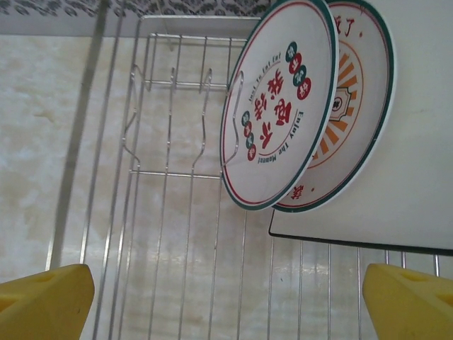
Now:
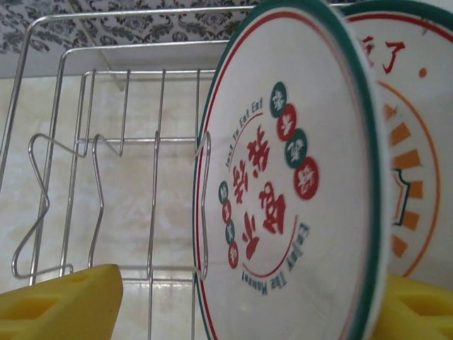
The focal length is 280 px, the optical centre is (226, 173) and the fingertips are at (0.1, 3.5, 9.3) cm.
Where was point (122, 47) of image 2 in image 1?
[181, 18]
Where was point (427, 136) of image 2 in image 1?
[360, 67]
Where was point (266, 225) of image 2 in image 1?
[278, 122]
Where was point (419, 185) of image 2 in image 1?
[355, 92]
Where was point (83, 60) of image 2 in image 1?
[151, 25]
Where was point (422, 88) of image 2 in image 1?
[360, 43]
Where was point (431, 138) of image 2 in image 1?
[362, 68]
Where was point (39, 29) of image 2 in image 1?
[125, 0]
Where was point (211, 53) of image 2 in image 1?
[240, 27]
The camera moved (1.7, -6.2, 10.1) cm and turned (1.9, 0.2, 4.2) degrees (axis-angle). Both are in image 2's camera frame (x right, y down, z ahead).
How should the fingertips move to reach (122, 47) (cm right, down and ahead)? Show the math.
In image 1: (181, 18)
Lens distortion: small
Without the rotation = (181, 18) rotated by (-1.9, -0.2, -4.2) degrees = (170, 33)
Shift in x = 170 - 122 = 48 px
Pixels from centre = 170 - 226 = -56 px
Depth = (focal length * move right - pixels from centre * move ahead) / shift = (280 * 1.7 - (-56) * 10.1) / 48 = (476 - (-565.6)) / 48 = 1041.6 / 48 = 21.7 cm
Right of the camera = (x - centre x) * depth / focal length = (122 - 226) * 21.7 / 280 = -8.1 cm
Down from the camera = (y - centre y) * depth / focal length = (47 - 173) * 21.7 / 280 = -9.8 cm
Offset = (right, down, depth) - fingertips = (-8.1, -9.8, 21.7) - (0.1, 3.5, 9.3) = (-8.2, -13.3, 12.4) cm
If I closed now, would that point be between the fingertips? no
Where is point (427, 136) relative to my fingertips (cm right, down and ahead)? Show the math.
In image 1: (360, 67)
Lens distortion: small
Without the rotation = (360, 67) rotated by (-1.9, -0.2, -4.2) degrees = (349, 68)
Shift in x = 349 - 427 = -78 px
Pixels from centre = 349 - 226 = 123 px
Depth = (focal length * move right - pixels from centre * move ahead) / shift = (280 * 1.7 - 123 * 10.1) / (-78) = (476 - 1242.3) / (-78) = -766.3 / (-78) = 9.8 cm
Right of the camera: about 7.2 cm
Down from the camera: about -1.3 cm
Offset = (right, down, depth) - fingertips = (7.2, -1.3, 9.8) - (0.1, 3.5, 9.3) = (7.1, -4.8, 0.5) cm
If I closed now, would that point be between the fingertips? no
